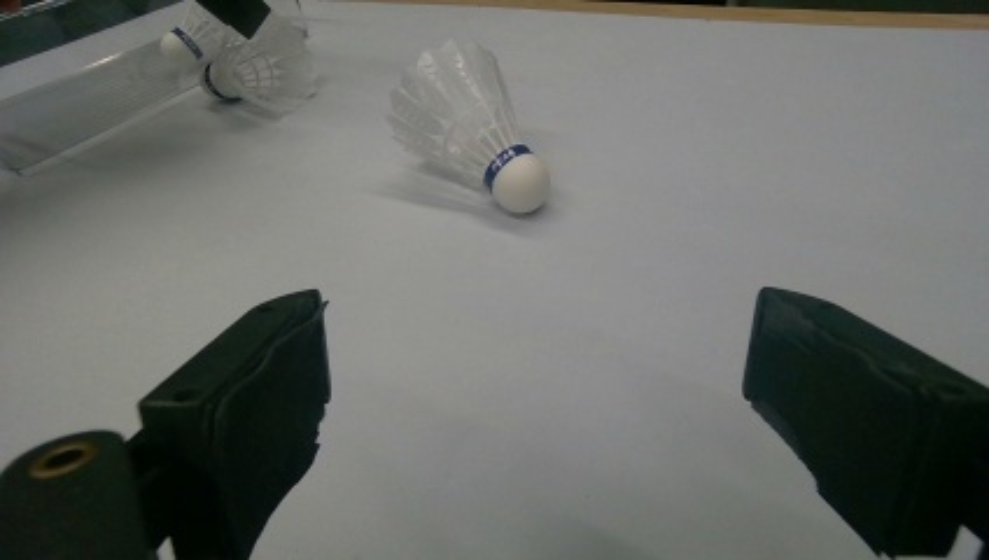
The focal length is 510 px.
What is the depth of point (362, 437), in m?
0.15
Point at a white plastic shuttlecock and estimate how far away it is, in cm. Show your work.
Pixel: (451, 117)
Opposite edges: (423, 157), (514, 115)
Apparent size = √((514 - 423)² + (157 - 115)²) = 100 px
Actual size ≈ 4.7 cm
Distance = focal length · actual size / apparent size = 510 · 4.7 / 100 = 24.0 cm
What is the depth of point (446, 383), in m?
0.17
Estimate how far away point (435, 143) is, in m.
0.23
